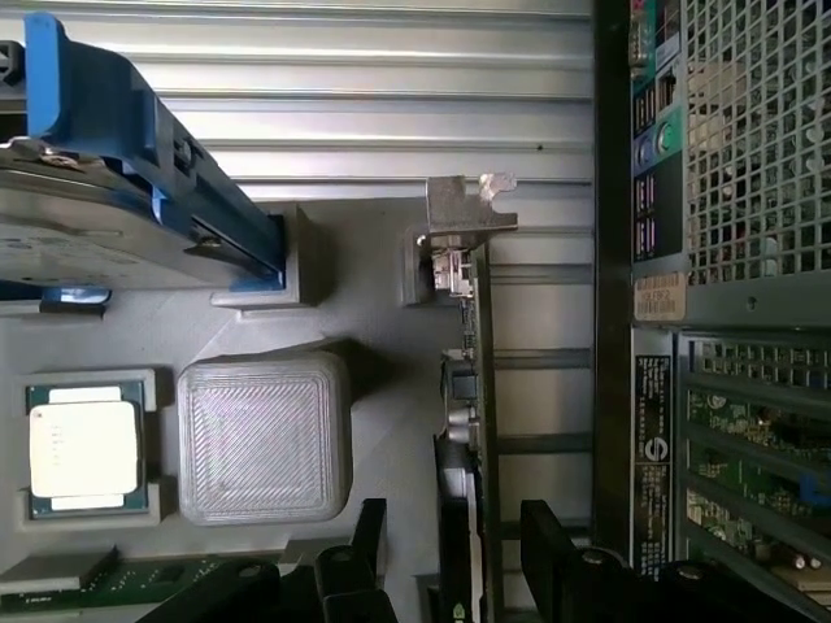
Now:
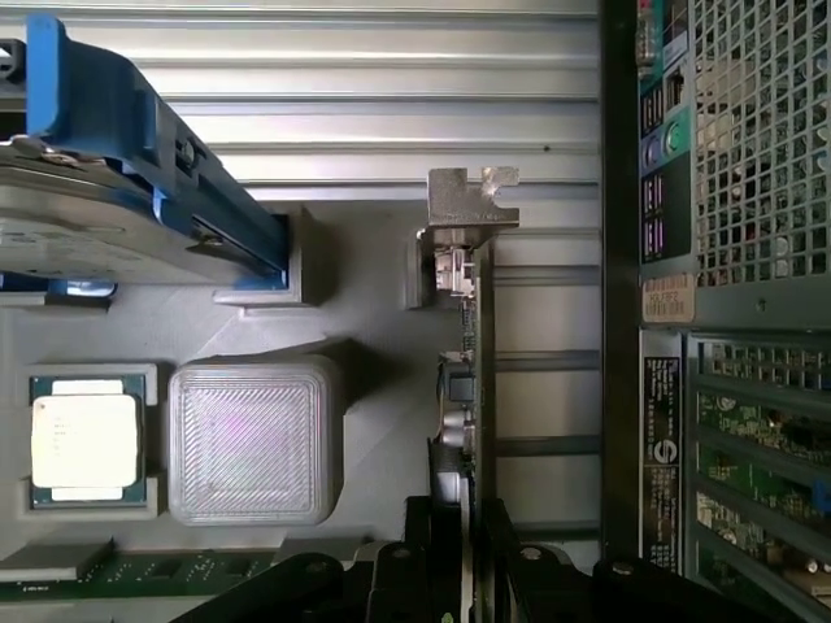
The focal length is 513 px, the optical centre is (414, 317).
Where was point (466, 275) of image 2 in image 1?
[464, 276]
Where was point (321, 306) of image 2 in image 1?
[318, 306]
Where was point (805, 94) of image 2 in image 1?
[794, 95]
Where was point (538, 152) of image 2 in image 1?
[532, 151]
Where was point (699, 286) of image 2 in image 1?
[690, 284]
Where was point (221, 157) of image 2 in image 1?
[216, 156]
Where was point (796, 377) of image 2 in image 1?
[785, 374]
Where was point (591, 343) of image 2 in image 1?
[583, 341]
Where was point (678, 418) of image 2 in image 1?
[669, 416]
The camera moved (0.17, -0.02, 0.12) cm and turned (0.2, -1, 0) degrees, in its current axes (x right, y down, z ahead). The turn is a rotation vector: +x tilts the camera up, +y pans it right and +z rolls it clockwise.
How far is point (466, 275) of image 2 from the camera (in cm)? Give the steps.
In image 1: (464, 276)
Lens distortion: small
Corrected for the turn = (464, 276) rotated by (-0.2, 1, 0) degrees = (473, 278)
Shift in x = 473 - 466 = 7 px, too small to triangulate
Depth: about 13.2 cm
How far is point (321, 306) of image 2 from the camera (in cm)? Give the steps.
In image 1: (318, 306)
Lens distortion: small
Corrected for the turn = (318, 306) rotated by (-0.2, 1, 0) degrees = (327, 308)
Shift in x = 327 - 321 = 6 px, too small to triangulate
Depth: about 22.4 cm
